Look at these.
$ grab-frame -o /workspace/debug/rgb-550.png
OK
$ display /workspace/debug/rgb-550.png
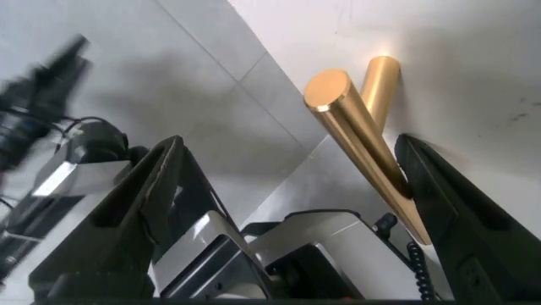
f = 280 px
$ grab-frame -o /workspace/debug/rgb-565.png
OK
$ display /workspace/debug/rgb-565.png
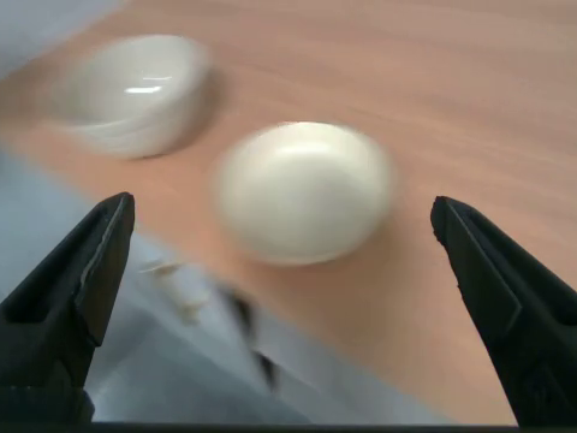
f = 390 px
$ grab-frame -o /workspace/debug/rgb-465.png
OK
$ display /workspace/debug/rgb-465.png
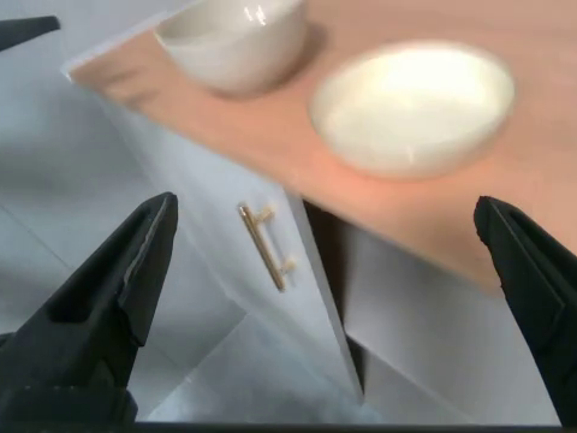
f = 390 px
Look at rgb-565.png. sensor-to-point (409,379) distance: 217 millimetres
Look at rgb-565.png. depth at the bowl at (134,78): 408 millimetres
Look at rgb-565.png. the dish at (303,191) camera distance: 309 millimetres
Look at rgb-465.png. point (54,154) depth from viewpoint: 646 millimetres
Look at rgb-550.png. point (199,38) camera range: 590 millimetres
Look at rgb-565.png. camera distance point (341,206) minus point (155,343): -775 millimetres
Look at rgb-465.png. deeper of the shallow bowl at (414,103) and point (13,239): point (13,239)
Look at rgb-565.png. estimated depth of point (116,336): 1008 millimetres
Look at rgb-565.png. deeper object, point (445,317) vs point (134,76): point (134,76)
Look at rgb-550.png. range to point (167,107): 641 millimetres
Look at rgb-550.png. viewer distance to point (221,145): 764 millimetres
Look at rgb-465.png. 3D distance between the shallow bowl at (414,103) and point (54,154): 593 millimetres
